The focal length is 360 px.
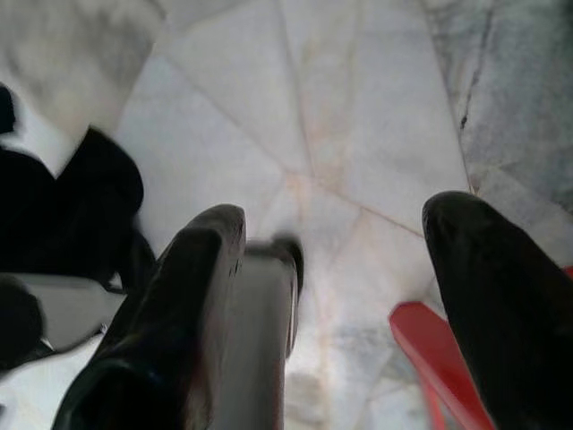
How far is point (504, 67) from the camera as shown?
604mm

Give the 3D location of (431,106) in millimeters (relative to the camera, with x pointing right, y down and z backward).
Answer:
(243, -174, -613)

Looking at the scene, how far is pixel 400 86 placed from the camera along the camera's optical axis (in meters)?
0.613

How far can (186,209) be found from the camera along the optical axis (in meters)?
0.646

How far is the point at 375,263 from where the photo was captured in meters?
0.631

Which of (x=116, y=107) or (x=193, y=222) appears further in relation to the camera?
(x=116, y=107)

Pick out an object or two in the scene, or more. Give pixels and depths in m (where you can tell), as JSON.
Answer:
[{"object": "pale marble floor", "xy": [357, 107], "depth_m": 0.618}, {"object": "red bar", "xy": [429, 359]}]

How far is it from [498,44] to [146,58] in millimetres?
598

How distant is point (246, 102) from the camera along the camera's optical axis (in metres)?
0.627

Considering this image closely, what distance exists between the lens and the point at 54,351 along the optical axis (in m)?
0.404

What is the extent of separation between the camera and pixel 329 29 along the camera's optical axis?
61.3 cm

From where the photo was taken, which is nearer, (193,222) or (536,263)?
(536,263)

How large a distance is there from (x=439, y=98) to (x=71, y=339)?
0.638m

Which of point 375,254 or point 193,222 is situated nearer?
point 193,222

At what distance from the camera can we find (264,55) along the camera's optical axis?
62.1 centimetres

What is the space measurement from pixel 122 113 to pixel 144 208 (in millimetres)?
172

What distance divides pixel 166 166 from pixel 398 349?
0.523 metres

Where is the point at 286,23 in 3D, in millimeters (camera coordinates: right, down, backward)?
(-4, -315, -616)
